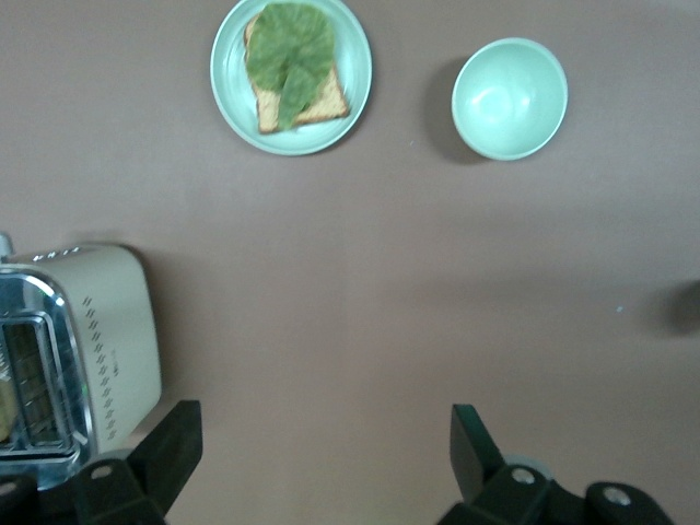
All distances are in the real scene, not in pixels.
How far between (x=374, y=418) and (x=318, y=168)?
1.225 feet

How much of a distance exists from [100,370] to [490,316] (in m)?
0.498

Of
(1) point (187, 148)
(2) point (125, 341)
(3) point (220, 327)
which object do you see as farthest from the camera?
(3) point (220, 327)

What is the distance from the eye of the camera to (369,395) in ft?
2.062

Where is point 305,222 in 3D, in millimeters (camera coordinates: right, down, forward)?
(-65, -61, 581)

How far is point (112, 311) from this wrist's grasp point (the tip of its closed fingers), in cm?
42.7

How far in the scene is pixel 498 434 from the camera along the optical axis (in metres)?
0.639

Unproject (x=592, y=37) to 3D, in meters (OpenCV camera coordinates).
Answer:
(0.303, -0.291, 0.533)

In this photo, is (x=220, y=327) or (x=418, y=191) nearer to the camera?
(x=418, y=191)

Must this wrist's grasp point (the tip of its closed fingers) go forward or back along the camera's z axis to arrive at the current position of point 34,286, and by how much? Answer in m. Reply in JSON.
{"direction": "forward", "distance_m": 0.250}

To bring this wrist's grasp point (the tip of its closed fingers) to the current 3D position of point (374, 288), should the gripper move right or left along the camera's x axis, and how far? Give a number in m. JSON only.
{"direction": "right", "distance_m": 0.040}

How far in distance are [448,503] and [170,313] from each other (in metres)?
0.518

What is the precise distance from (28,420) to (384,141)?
1.718ft

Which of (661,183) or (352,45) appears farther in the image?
(661,183)

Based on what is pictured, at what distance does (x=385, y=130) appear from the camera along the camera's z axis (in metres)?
0.557

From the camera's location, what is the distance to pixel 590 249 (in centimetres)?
58.5

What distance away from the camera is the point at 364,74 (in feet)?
1.730

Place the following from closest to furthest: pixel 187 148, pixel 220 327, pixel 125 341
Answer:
pixel 125 341
pixel 187 148
pixel 220 327

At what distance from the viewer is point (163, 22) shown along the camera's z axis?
53.2cm

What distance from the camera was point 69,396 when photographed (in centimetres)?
44.2

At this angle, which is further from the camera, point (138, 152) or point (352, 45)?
point (138, 152)

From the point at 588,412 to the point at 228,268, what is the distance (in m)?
0.573

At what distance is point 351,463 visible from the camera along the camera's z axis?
2.134ft

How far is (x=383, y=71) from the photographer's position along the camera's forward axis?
1.780 ft

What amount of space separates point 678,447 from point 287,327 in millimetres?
621

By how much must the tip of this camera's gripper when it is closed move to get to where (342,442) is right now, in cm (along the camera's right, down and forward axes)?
(-0.6, 20.5, 48.0)

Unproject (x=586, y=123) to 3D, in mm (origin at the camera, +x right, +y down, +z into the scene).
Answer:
(307, -190, 553)
